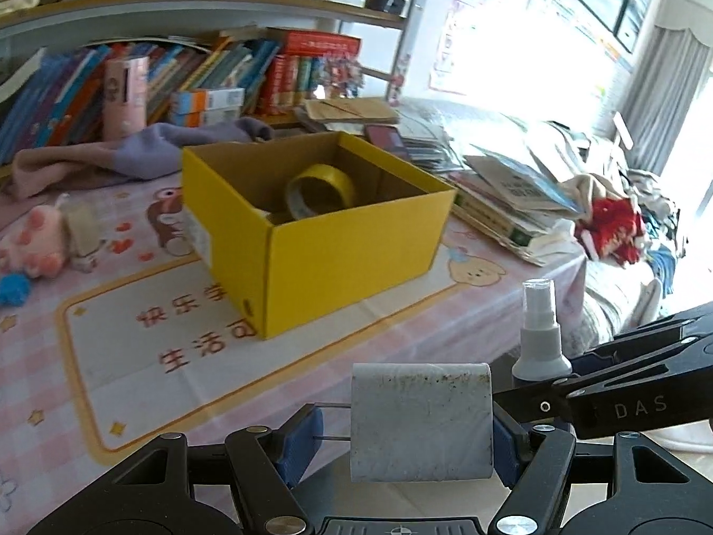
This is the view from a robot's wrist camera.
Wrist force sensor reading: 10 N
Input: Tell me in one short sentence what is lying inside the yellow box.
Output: It is a roll of yellow tape.
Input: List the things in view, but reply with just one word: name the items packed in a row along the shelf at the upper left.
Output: Books
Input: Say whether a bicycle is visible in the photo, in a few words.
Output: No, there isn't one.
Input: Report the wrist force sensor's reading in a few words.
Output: It reads 10 N.
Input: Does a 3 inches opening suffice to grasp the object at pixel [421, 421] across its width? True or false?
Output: True
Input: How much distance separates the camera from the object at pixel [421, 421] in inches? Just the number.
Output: 4.9
